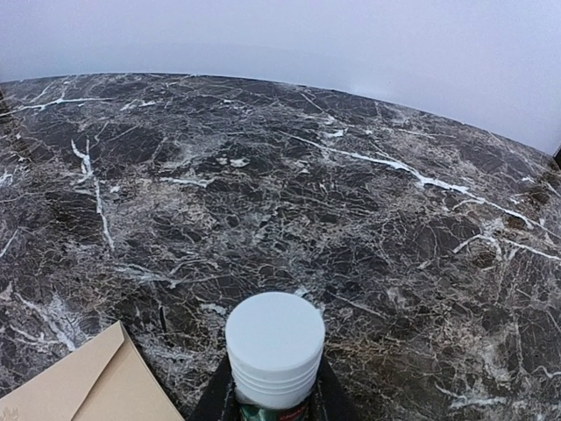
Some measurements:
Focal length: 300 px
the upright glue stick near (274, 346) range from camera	2.4in.
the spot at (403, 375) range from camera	5.8in.
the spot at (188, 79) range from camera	14.3in.
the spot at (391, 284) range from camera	7.3in.
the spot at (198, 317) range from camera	6.6in.
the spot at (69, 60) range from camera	15.9in.
